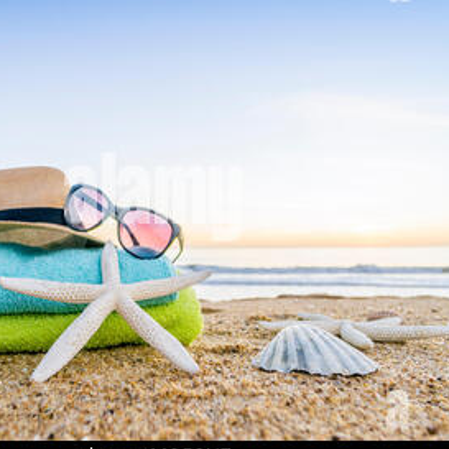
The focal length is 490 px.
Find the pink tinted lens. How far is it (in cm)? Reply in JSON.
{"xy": [143, 234], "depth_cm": 54.5}
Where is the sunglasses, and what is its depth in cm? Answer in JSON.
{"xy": [130, 222], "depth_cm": 54.8}
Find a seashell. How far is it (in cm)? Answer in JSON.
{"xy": [313, 354], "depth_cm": 45.2}
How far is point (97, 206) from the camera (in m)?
0.55
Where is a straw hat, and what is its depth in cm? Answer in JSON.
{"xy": [7, 212], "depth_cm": 54.7}
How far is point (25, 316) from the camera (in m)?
0.49
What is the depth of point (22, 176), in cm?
56.7
